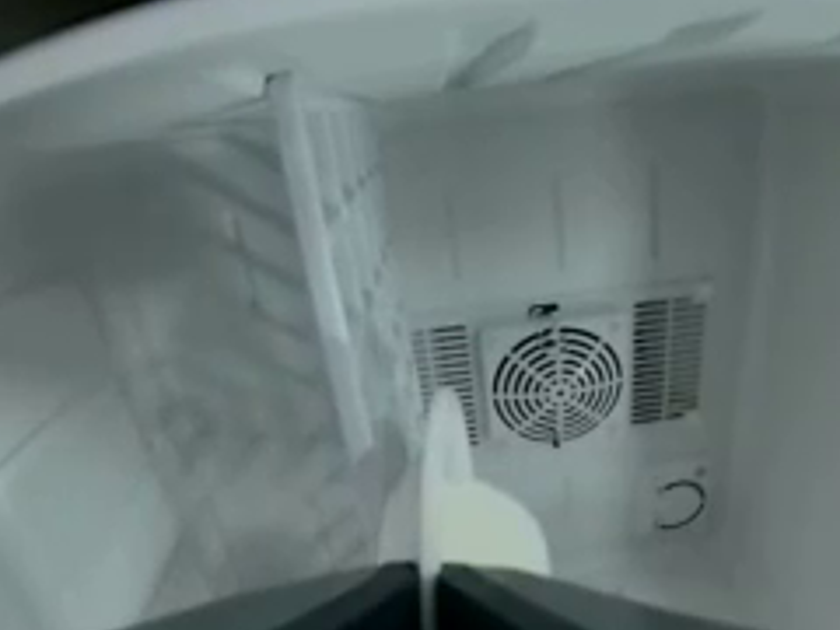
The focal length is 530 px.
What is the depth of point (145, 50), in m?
0.065
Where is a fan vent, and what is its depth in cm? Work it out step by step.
Position in the image: (554, 386)
Endpoints: (511, 430), (600, 341)
Apparent size = √((600 - 511)² + (430 - 341)²) = 126 px
True size ≈ 7.7 cm
Distance from the camera = focal length × true size / apparent size = 530 × 7.7 / 126 = 32.4 cm
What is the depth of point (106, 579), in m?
0.227
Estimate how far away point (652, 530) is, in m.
0.362
